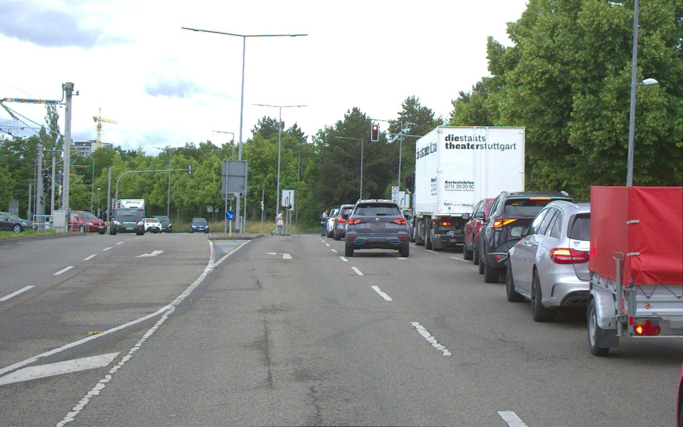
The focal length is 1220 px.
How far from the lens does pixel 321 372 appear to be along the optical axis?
34.4 ft

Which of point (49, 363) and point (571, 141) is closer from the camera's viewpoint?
point (49, 363)

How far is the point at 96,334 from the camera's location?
42.1 feet

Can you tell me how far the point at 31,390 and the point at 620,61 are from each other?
122 feet

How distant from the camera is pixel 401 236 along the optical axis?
31.5 m

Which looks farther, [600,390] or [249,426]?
[600,390]

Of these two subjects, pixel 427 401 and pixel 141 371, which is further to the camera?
pixel 141 371

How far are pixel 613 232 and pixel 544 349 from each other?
4.67 feet

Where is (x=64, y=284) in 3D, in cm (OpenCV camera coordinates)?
(-450, 122, 1998)

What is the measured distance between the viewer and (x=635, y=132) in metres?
42.5

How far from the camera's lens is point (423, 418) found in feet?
27.4

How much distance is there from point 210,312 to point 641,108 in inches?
1170

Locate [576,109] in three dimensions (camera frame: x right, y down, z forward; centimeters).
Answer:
(876, -366, 4509)

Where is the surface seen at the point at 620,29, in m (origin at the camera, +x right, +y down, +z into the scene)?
(9.98, -6.32, 43.21)

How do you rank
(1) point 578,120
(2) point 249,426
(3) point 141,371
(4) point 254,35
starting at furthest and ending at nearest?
(4) point 254,35
(1) point 578,120
(3) point 141,371
(2) point 249,426

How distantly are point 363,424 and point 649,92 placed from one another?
3580 centimetres

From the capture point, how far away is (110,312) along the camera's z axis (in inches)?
603

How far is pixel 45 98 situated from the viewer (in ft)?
214

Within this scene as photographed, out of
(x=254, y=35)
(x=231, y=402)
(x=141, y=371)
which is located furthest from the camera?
(x=254, y=35)

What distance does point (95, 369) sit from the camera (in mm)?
10416

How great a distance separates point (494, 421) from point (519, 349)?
12.6 ft

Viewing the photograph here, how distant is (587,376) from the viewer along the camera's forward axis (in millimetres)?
10382

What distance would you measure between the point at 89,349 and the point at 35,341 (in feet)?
2.94
